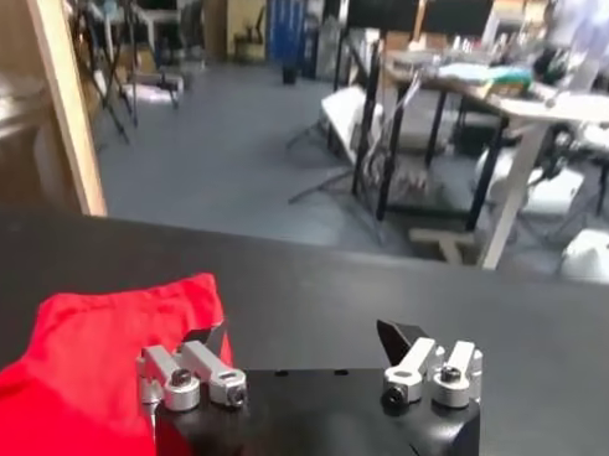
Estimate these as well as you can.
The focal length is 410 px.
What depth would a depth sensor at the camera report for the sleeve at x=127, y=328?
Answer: about 1.0 ft
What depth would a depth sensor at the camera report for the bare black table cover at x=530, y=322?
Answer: about 1.2 ft
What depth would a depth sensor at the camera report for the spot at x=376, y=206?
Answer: about 7.7 ft
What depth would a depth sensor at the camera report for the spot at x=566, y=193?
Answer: about 7.8 ft
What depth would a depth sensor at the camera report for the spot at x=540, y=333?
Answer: about 1.2 ft
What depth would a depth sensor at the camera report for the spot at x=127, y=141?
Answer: about 9.9 ft
